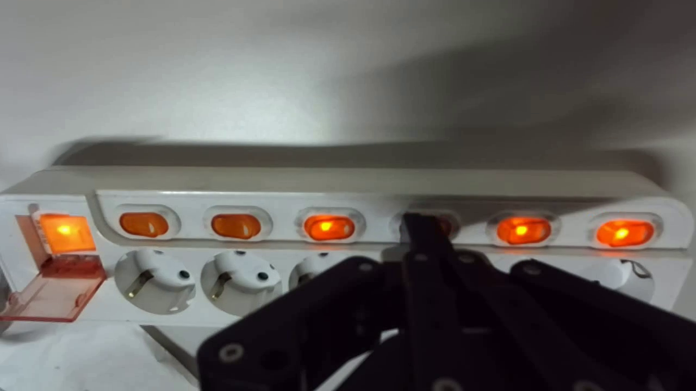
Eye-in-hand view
To grasp the square switch located at (66, 233), the gripper must open about 0.022 meters.
